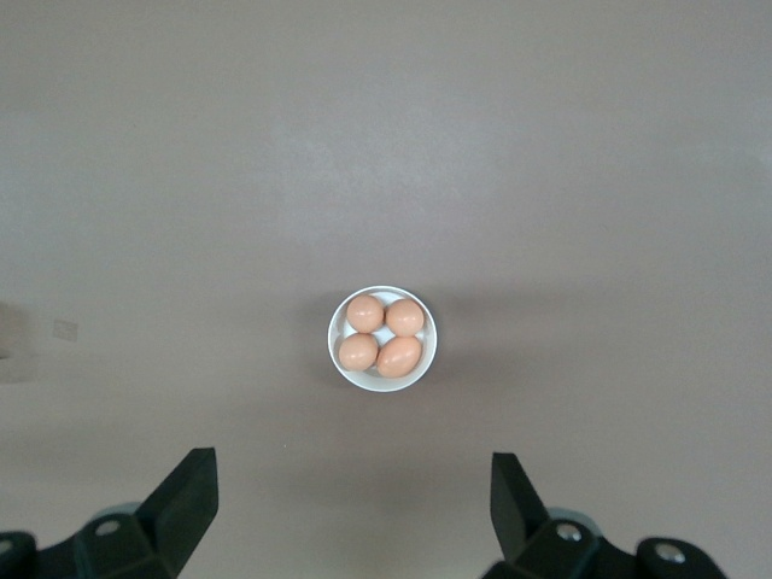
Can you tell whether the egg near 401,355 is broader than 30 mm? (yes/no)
yes
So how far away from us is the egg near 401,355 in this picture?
50.6 cm
